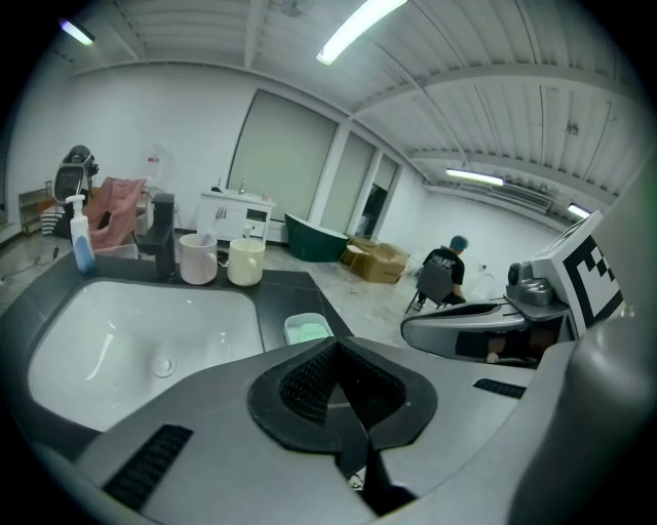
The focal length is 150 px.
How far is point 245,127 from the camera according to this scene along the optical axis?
1.794 metres

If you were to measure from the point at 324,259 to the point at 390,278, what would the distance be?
1277 mm

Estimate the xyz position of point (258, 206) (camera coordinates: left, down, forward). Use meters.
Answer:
(1.038, -0.760, 1.971)

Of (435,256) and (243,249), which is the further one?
(435,256)

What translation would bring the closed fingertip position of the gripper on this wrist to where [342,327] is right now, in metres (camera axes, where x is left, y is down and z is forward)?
(-0.012, 0.093, 0.218)

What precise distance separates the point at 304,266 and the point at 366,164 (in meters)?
2.585

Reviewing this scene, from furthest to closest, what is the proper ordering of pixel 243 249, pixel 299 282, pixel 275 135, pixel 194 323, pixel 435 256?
pixel 275 135 → pixel 435 256 → pixel 299 282 → pixel 243 249 → pixel 194 323

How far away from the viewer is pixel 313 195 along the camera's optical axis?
2.875 metres

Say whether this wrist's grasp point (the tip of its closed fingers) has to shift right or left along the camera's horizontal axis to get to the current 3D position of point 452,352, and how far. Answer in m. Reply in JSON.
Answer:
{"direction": "right", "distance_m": 0.078}

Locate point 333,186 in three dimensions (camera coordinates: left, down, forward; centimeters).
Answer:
(0.1, -151.3, 294.2)

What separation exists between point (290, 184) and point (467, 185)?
4302mm

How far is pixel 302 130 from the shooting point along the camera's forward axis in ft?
7.268

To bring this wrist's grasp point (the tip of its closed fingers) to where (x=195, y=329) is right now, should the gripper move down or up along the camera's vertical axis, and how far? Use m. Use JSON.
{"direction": "down", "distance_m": 0.064}

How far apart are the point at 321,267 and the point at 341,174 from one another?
6.277ft

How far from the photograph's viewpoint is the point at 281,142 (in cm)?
216.4

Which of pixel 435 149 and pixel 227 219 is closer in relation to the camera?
pixel 227 219

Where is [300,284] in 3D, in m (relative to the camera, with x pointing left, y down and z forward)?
(0.094, 0.067, 0.437)

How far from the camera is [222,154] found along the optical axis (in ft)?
5.855

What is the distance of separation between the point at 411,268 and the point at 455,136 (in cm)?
320.2

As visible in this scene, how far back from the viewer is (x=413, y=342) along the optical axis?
111 millimetres

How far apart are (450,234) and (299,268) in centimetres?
404.0

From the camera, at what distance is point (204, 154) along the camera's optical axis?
1647 mm

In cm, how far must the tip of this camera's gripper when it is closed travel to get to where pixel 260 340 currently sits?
20.3

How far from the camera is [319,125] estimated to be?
2289mm

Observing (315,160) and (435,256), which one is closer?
(435,256)

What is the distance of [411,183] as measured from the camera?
3.678 metres

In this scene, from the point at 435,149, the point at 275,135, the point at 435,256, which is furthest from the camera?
the point at 435,149
